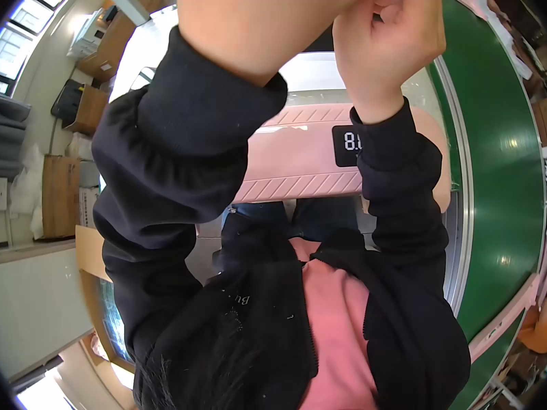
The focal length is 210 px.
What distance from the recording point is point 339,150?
274 mm

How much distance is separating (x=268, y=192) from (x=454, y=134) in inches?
16.21

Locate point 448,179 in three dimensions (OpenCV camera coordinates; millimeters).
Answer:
(301, -43, 268)

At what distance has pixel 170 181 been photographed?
0.084m

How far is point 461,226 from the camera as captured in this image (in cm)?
31.5

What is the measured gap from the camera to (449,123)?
0.989ft

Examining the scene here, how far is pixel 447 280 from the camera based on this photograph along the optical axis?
1.128ft

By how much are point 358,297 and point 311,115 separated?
0.248 metres

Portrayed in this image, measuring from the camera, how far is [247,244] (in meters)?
0.434

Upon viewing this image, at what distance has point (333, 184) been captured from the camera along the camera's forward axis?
0.918 ft

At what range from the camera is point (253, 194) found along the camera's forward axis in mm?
291

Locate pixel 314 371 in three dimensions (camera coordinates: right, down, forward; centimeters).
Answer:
(3.5, 14.6, 14.0)

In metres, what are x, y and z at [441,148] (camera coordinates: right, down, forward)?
(0.283, -0.095, 0.261)

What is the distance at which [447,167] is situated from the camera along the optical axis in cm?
26.7

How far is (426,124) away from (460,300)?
41.2 cm
